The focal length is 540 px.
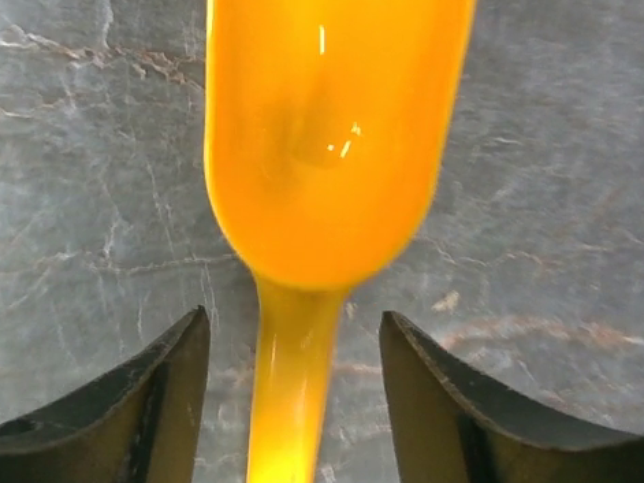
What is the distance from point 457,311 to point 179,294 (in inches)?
4.09

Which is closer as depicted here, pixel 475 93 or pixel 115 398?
pixel 115 398

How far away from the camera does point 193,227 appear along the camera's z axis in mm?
170

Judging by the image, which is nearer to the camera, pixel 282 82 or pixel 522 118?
pixel 282 82

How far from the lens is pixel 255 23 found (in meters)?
0.135

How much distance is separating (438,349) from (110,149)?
0.361ft

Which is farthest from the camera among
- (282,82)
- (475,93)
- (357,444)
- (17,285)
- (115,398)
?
(357,444)

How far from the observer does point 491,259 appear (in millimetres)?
203

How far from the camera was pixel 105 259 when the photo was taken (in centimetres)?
16.6

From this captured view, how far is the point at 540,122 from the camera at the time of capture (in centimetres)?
19.2

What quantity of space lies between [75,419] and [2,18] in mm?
118

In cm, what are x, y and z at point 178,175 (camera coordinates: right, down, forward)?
(-4.5, -2.0, 16.5)

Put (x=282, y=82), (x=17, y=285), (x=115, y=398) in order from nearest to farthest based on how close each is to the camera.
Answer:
(x=115, y=398), (x=282, y=82), (x=17, y=285)

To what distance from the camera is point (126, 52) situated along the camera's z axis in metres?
0.151

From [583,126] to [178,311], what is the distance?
15.8cm

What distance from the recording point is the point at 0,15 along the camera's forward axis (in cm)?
14.1

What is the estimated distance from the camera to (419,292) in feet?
0.653

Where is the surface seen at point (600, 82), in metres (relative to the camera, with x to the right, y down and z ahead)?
(0.099, -0.056, 0.194)

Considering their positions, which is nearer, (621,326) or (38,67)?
(38,67)

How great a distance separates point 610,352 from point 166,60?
21.2cm

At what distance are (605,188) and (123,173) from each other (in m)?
0.174

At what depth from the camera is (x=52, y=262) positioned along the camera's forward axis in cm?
16.2

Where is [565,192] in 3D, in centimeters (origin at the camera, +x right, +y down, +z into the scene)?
(9.1, -1.8, 20.3)
